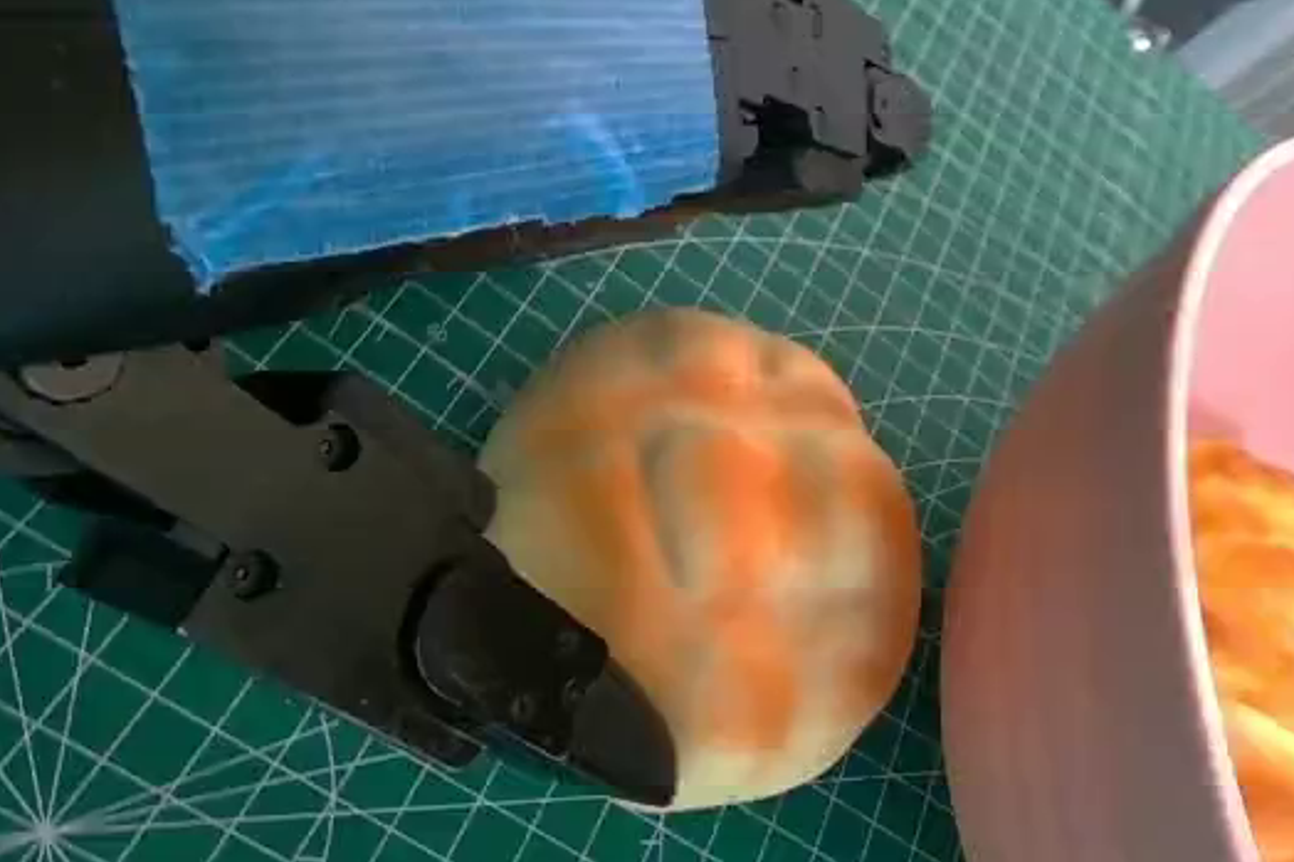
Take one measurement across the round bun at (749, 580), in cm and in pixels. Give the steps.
Physical size ≈ 7.4 cm
Edge pixels: (581, 336), (856, 735)
Size in the image = √((856 - 581)² + (735 - 336)²) = 485 px
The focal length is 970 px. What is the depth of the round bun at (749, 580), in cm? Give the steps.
Depth = focal length · physical size / size in the image = 970 · 7.4 / 485 = 14.8 cm
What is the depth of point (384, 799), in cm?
14.4
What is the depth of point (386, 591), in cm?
8.4
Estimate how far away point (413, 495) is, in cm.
8.7
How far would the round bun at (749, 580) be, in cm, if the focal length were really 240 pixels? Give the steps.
Depth = focal length · physical size / size in the image = 240 · 7.4 / 485 = 3.7 cm
